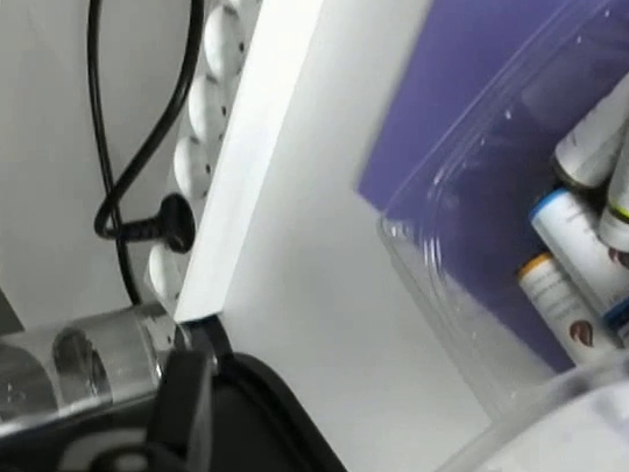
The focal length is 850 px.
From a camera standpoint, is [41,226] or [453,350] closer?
[453,350]

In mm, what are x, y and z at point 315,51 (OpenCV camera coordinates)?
(0, -104, 491)

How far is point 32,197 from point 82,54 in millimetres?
183

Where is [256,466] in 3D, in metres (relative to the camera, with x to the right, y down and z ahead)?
(-0.038, 0.150, 0.547)

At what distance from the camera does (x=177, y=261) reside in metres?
0.587

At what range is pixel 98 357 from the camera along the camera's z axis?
0.583 metres

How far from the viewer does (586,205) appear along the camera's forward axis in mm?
359

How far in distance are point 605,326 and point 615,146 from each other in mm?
76

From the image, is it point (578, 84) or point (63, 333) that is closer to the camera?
point (578, 84)

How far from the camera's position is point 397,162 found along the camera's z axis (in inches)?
18.00

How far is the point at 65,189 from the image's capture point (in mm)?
763

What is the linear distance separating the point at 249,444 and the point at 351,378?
0.093 m

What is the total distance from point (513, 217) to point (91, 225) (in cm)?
43.6

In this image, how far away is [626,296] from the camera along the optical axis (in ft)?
1.139

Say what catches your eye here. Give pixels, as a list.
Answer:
- clear container (465, 142)

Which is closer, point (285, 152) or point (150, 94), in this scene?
point (285, 152)

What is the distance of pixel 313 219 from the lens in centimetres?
51.6

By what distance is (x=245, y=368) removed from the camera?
588 mm
